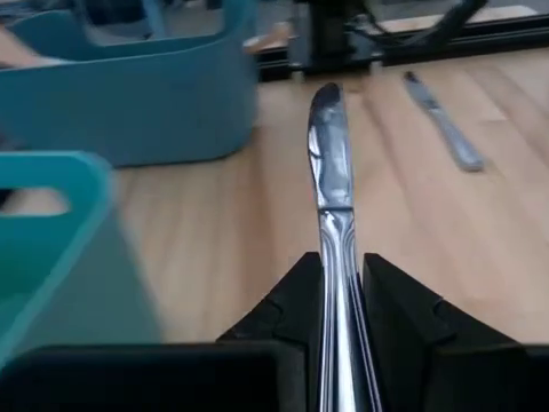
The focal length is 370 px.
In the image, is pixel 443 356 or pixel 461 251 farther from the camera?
pixel 461 251

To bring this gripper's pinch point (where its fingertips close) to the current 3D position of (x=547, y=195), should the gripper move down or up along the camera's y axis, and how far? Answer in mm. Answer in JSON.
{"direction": "up", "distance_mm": 29}

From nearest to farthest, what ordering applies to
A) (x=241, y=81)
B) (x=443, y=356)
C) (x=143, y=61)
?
(x=443, y=356) < (x=143, y=61) < (x=241, y=81)

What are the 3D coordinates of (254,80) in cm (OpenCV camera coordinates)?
(-2.1, -13.6, 40.8)

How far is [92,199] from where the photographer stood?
0.701 feet

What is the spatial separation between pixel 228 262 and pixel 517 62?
451 millimetres

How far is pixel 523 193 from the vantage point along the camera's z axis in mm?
286

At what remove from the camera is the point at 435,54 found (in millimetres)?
485

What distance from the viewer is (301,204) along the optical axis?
32.0cm

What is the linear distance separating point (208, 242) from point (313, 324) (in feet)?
0.786

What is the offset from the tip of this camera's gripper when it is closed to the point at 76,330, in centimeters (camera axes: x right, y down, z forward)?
(-9.8, 2.9, 4.4)

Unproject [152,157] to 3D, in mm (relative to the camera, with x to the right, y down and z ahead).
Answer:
(-122, -49, 386)

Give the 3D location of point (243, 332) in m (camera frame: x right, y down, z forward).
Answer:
(-0.005, 0.022, 0.064)

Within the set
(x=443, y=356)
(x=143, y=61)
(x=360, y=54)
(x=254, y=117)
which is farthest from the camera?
(x=360, y=54)

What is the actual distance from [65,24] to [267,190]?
13.62 inches

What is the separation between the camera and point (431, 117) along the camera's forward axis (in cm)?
38.7

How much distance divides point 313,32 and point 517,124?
271 millimetres

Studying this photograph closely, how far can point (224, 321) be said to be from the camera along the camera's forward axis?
24.8 cm

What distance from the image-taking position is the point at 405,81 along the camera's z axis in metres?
0.453

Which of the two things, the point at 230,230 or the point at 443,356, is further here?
the point at 230,230

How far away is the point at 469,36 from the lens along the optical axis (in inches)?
19.29

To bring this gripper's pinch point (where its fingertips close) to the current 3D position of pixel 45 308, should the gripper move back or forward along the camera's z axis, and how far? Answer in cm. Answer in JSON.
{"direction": "forward", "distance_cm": 2.6}

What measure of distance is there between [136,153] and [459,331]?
372 millimetres

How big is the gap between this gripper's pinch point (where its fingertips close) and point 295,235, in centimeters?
18.6

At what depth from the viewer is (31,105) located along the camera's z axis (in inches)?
13.60

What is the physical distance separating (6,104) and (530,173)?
1.523ft
